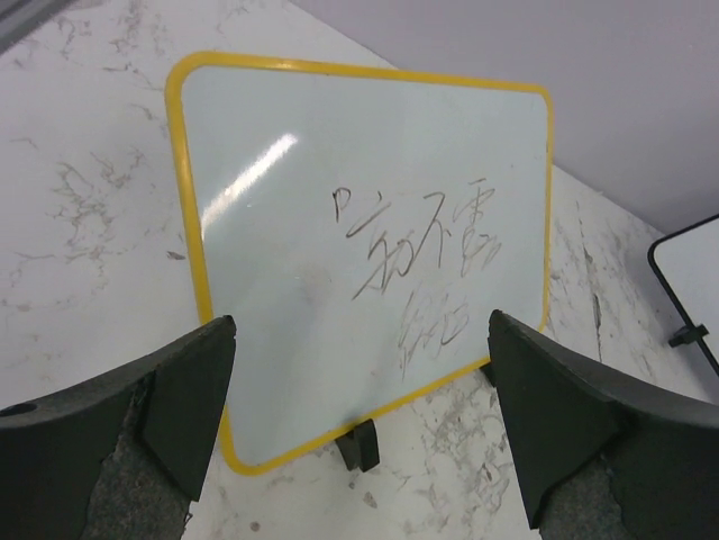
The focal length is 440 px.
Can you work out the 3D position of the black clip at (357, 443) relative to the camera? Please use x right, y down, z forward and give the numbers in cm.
(-0.5, 10.2, 26.0)
